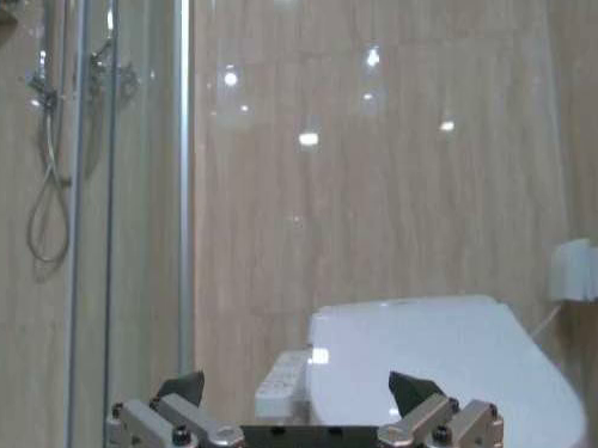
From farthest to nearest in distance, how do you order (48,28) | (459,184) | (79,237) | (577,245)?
(48,28)
(459,184)
(577,245)
(79,237)

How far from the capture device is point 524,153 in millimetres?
1162

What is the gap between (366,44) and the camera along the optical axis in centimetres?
125.9

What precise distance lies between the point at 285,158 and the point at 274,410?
706mm

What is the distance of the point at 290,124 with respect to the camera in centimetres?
124.0

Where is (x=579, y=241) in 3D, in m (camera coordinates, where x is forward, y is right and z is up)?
(0.985, 0.686, -0.035)

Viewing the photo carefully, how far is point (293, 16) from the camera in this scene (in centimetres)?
129.4

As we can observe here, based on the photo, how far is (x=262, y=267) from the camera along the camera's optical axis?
3.856ft

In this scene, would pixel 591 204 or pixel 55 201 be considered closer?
pixel 591 204

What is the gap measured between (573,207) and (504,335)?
1.963 feet

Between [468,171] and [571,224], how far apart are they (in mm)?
285

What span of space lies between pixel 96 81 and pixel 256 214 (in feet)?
1.713

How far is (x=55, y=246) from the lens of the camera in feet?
4.063

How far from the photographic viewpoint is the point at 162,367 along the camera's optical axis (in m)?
1.126

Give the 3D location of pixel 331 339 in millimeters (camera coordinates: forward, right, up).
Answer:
(738, 63, -166)

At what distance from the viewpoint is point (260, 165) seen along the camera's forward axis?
122.7 centimetres

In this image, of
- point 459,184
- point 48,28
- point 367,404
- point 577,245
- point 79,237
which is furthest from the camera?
point 48,28

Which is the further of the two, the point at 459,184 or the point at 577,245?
the point at 459,184

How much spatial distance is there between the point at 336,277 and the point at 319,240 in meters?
0.097

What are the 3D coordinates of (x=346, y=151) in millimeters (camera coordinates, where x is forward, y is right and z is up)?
(1211, 144, 166)

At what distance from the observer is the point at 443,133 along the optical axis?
3.919 feet

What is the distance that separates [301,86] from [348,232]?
1.251 feet

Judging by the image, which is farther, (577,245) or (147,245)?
(147,245)
